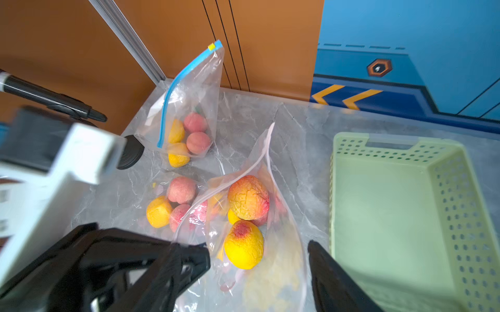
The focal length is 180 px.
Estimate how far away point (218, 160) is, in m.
0.498
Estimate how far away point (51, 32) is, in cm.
45.1
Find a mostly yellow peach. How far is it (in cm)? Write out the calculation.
Position in the image: (243, 245)
Edges: (227, 235), (262, 255)
Apparent span = √((262 − 227)² + (255 − 235)²) = 40 px
Actual span ≈ 6.2 cm
Distance = focal length × actual span ÷ apparent span = 180 × 6.2 ÷ 40 = 27.9 cm
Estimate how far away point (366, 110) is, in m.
0.487
